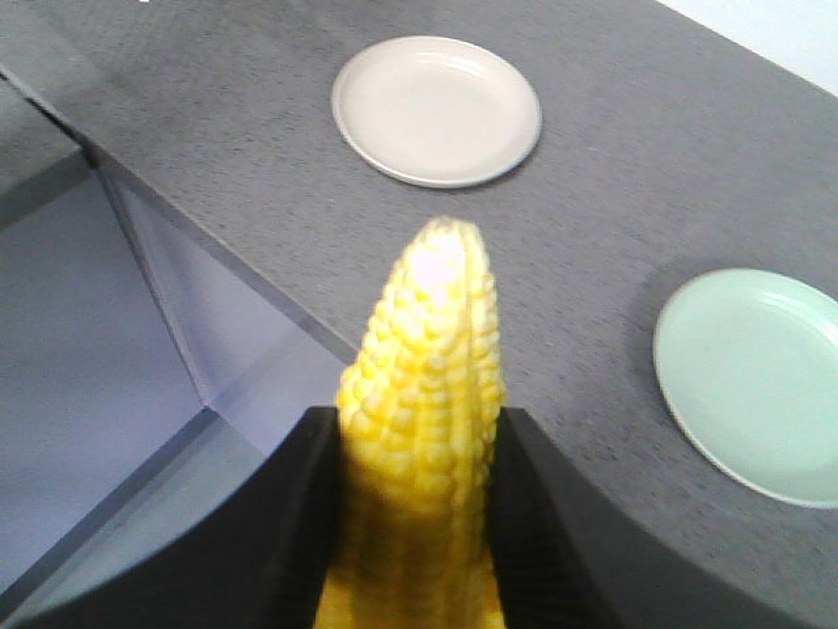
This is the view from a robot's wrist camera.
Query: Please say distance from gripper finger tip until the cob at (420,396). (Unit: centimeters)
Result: It's 2.3 centimeters.
